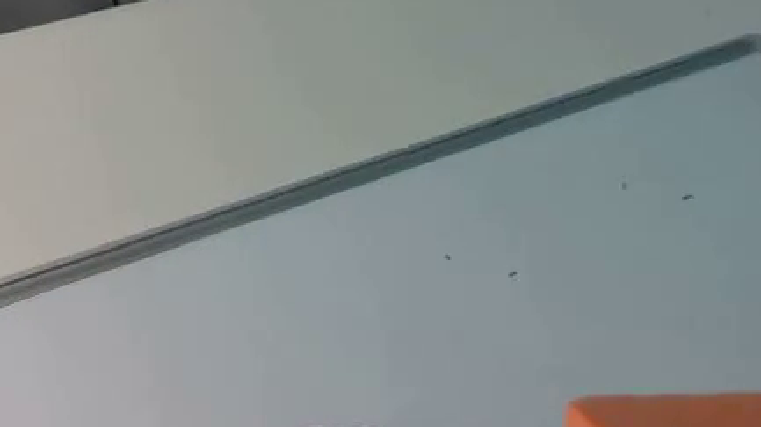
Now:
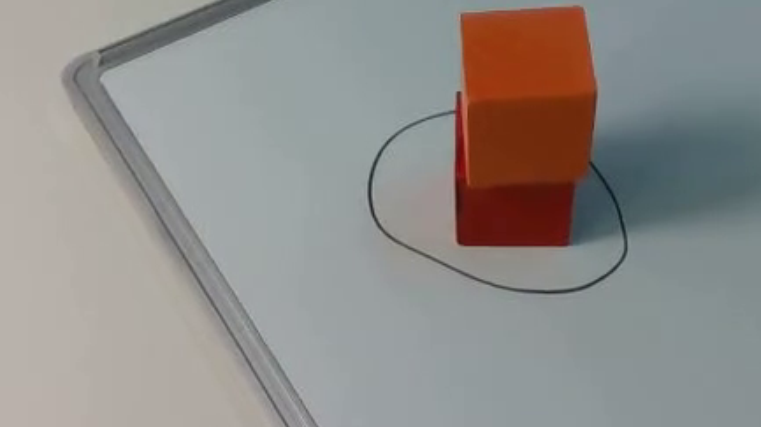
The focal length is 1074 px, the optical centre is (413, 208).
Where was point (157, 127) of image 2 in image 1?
[3, 406]
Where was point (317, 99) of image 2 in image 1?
[179, 392]
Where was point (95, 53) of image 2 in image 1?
out of view
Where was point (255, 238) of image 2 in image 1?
out of view
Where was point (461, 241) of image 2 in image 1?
out of view
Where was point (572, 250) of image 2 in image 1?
out of view
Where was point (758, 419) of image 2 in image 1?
out of view
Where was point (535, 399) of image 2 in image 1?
out of view
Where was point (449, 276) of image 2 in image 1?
out of view
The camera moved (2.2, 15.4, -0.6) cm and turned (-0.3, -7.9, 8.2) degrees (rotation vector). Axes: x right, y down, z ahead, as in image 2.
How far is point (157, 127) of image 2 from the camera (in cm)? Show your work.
Match in image 1: (3, 406)
Lens distortion: small
With the camera's turn undone = (3, 406) rotated by (0.3, 7.9, -8.2) degrees = (195, 436)
Parallax in y = 436 - 127 = 309 px
Pixels from centre = 436 - 208 = 228 px
Depth = (focal length * move down - pixels from centre * move ahead) / parallax = (1074 * 15.4 - 228 * (-0.6)) / 309 = (16539.6 - (-136.8)) / 309 = 16676.4 / 309 = 54.0 cm
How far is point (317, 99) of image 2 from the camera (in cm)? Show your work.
Match in image 1: (179, 392)
Lens distortion: small
With the camera's turn undone = (179, 392) rotated by (0.3, 7.9, -8.2) degrees = (358, 403)
Parallax in y = 403 - 99 = 304 px
Pixels from centre = 403 - 208 = 195 px
Depth = (focal length * move down - pixels from centre * move ahead) / parallax = (1074 * 15.4 - 195 * (-0.6)) / 304 = (16539.6 - (-117)) / 304 = 16656.6 / 304 = 54.8 cm
